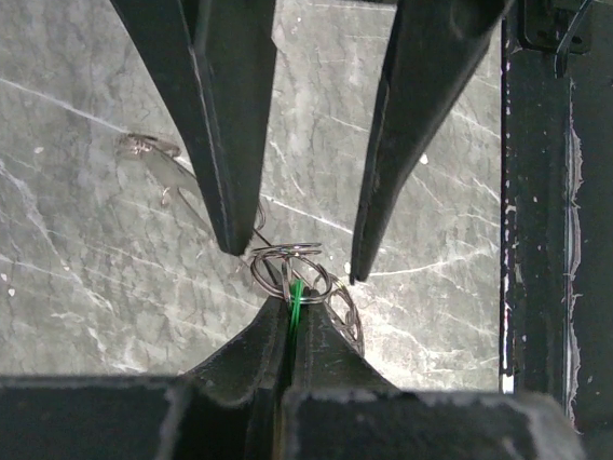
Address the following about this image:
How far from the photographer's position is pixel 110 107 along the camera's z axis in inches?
12.56

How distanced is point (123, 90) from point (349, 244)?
0.192 m

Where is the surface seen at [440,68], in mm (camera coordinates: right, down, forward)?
(25, -30, 86)

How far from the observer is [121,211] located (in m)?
0.318

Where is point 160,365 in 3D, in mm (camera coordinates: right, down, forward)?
(-100, 93, 320)

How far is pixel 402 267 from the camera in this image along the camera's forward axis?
36.3 cm

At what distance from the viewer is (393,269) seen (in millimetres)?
361

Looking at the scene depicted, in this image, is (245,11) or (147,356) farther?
(147,356)

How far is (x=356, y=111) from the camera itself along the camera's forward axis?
1.176 feet

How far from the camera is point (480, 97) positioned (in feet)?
1.259

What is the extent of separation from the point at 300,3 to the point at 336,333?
315 millimetres

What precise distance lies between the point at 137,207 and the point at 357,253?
23.5cm

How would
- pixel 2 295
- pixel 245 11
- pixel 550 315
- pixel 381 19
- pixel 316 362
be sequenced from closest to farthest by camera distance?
1. pixel 316 362
2. pixel 245 11
3. pixel 2 295
4. pixel 381 19
5. pixel 550 315

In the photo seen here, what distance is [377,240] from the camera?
0.120 metres

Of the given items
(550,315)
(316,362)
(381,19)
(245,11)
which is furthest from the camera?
(550,315)

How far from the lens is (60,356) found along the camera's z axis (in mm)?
306

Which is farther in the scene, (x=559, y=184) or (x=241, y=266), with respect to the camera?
(x=559, y=184)

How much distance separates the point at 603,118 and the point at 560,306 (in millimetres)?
172

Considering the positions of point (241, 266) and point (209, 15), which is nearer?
point (209, 15)

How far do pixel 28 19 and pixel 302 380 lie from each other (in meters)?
0.336

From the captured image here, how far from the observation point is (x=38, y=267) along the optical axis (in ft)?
1.002

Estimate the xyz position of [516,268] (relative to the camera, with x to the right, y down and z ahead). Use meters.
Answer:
(0.177, 0.032, 0.387)

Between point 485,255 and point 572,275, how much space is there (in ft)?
0.278
